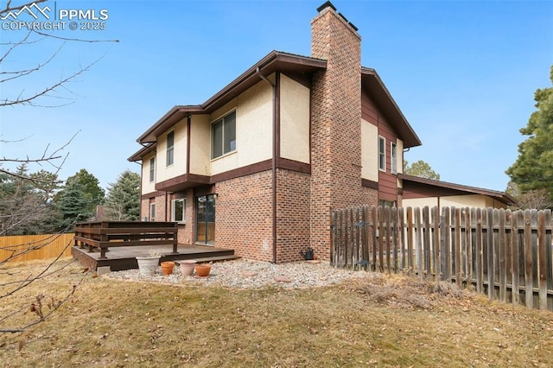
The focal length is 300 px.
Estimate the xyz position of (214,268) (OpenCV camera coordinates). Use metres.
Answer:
(-1.82, 2.48, 8.93)

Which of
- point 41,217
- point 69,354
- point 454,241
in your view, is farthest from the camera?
point 454,241

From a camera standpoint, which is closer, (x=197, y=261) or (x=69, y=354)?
(x=69, y=354)

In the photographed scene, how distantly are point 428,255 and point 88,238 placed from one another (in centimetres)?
1068

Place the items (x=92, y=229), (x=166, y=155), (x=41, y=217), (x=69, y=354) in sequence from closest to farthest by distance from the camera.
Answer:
(x=41, y=217), (x=69, y=354), (x=92, y=229), (x=166, y=155)

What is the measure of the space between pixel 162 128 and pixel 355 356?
44.5 feet

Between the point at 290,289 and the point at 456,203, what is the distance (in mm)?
11907

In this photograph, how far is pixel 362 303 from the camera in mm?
5539

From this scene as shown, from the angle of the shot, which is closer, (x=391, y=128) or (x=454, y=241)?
(x=454, y=241)

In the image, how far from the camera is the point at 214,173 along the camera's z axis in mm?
12562

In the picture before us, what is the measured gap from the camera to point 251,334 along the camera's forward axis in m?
4.21

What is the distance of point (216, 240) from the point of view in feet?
39.5

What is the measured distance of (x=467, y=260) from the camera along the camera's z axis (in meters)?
6.39

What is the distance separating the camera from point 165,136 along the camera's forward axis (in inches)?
603

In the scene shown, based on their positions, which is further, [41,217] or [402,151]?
[402,151]

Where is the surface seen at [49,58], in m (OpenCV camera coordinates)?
(-1.43, -0.79, 1.91)

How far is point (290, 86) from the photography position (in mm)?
10383

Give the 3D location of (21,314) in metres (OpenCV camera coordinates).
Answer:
(-4.50, 2.29, 5.34)

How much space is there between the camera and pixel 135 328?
4551mm

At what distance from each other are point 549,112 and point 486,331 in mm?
24807

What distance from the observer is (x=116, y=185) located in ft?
102

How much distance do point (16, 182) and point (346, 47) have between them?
38.6 ft

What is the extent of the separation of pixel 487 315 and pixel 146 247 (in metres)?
11.6
